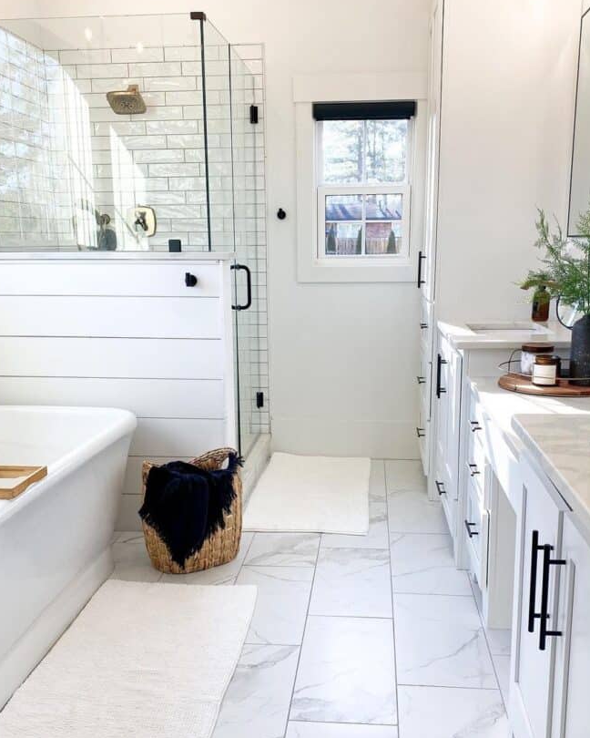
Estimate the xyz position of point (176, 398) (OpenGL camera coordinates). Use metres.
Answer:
(-0.53, -0.13, -3.26)

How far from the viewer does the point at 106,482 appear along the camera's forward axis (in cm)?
284

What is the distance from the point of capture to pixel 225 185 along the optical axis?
3.53 m

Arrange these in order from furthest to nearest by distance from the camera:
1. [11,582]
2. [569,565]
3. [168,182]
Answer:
1. [168,182]
2. [11,582]
3. [569,565]

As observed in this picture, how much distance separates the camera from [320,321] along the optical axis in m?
4.30

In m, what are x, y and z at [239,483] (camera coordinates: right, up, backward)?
(-0.23, -0.48, -3.04)

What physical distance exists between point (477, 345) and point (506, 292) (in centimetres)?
85

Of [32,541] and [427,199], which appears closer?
[32,541]

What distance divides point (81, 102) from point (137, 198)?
1.56 feet

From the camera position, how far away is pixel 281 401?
14.5ft

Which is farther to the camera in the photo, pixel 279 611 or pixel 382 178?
pixel 382 178

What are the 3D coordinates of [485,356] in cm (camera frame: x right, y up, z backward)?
(70, 4, -264)

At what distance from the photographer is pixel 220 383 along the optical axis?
3.23m

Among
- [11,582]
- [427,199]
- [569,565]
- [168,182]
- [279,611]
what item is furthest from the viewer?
[427,199]

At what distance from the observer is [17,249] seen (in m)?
3.27

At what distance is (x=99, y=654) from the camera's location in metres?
2.36

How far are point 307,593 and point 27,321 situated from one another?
1711 mm

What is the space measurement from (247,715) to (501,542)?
92cm

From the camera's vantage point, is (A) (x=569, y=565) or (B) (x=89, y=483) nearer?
(A) (x=569, y=565)

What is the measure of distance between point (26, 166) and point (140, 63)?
2.22ft

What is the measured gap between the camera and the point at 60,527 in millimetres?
2469

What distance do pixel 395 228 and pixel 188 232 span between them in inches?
58.8

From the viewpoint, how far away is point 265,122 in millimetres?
4113
